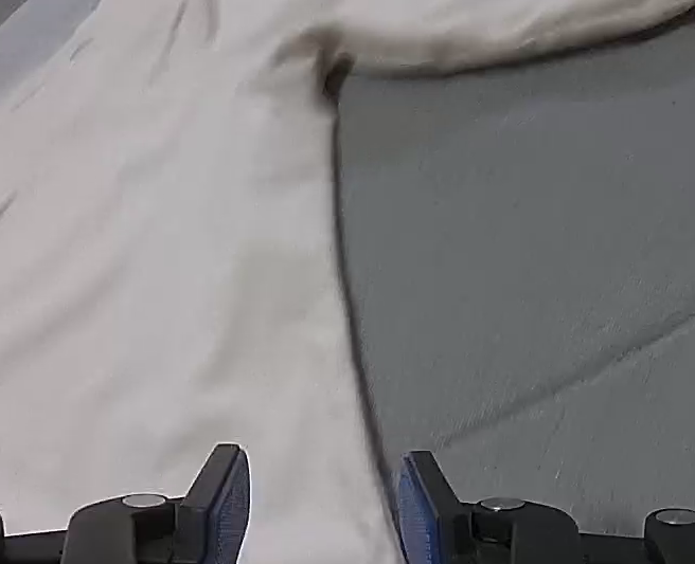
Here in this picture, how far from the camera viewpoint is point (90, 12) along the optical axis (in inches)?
21.87

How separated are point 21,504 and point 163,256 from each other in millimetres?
148

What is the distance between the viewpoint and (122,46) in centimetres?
50.2

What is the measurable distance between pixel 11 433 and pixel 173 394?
4.65 inches

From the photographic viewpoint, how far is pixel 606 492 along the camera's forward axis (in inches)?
9.36

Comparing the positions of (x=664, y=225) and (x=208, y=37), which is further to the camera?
(x=208, y=37)

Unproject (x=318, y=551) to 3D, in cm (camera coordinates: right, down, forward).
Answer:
(-1.0, 9.9, 27.8)

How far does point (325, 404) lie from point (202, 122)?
0.190 metres

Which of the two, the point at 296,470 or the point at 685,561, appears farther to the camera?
the point at 296,470

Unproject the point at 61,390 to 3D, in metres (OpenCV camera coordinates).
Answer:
(-0.147, 0.056, 0.388)

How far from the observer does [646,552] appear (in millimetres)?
85

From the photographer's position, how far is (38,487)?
367 millimetres

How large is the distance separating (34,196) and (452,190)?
0.970ft

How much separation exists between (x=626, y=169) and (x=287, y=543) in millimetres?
189

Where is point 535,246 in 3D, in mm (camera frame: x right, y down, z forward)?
(70, -13, 289)

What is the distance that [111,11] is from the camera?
0.533 m

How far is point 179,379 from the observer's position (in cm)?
34.9

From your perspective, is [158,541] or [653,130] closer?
[158,541]

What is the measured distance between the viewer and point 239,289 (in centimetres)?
35.1

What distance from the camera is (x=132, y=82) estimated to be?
0.476 metres

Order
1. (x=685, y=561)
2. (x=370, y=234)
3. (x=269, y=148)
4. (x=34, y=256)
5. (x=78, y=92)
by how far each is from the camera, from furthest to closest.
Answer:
(x=78, y=92) > (x=34, y=256) > (x=269, y=148) > (x=370, y=234) > (x=685, y=561)

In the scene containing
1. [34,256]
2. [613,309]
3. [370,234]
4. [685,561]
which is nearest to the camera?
[685,561]

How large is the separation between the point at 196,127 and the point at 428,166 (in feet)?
0.494
